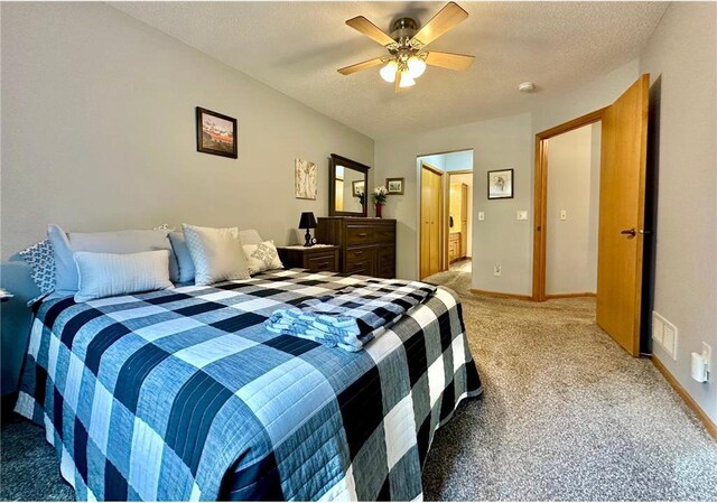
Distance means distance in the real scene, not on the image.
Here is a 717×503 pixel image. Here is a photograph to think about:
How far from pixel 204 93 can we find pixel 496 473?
3.13 m

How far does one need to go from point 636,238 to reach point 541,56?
1.65 metres

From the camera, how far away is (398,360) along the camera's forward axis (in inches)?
42.9

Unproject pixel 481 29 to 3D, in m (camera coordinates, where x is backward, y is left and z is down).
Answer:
(-2.24, -0.88, -1.59)

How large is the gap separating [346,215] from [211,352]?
141 inches

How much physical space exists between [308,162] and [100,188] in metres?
2.12

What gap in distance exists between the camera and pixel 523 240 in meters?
4.02

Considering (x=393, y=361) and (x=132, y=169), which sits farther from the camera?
(x=132, y=169)

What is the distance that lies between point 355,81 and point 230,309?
2.61 m

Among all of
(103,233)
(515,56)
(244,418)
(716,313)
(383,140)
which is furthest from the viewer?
(383,140)

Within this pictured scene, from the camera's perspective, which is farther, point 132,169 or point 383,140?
point 383,140

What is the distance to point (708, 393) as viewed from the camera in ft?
4.87

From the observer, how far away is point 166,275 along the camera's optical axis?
178cm

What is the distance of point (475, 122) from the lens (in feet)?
14.0

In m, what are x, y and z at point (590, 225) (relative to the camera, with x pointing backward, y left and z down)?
(-4.05, -3.02, -0.33)

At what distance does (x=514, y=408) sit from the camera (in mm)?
1641

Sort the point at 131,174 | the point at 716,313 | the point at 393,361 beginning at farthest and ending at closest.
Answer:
the point at 131,174, the point at 716,313, the point at 393,361

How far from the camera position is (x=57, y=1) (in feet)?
5.91

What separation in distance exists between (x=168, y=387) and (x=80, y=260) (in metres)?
1.18

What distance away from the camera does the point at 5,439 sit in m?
1.43

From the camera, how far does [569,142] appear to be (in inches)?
156

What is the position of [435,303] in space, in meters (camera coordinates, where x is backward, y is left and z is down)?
(-1.60, -0.39, 0.26)

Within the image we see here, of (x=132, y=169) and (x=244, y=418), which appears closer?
(x=244, y=418)
